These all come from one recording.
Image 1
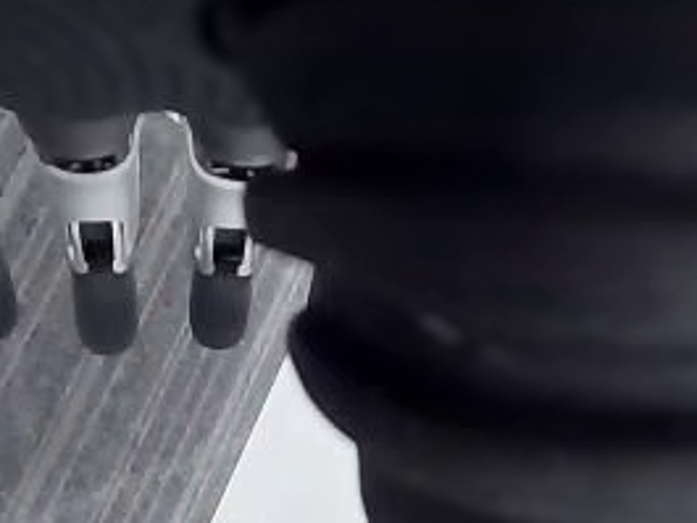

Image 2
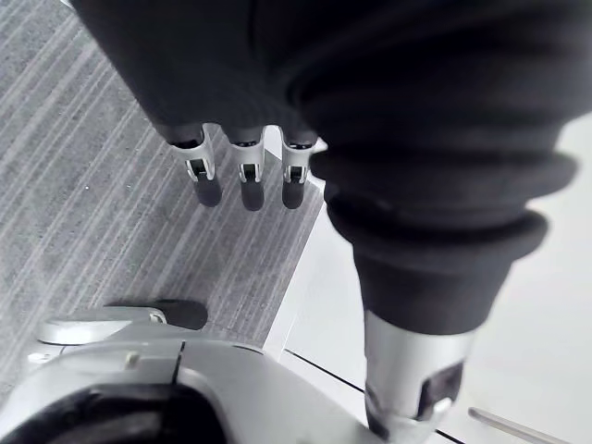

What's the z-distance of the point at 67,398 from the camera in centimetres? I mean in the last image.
8.0 centimetres

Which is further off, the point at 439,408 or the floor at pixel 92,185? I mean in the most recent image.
The floor at pixel 92,185

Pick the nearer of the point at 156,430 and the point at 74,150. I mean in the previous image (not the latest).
The point at 74,150

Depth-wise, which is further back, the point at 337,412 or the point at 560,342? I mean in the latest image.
The point at 560,342

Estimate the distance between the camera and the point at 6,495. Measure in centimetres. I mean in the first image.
51.9 centimetres

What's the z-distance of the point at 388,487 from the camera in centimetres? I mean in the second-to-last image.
6.7 centimetres

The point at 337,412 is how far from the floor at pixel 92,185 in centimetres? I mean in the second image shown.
56.8 centimetres

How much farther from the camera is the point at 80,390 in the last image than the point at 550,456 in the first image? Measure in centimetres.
2.1 centimetres

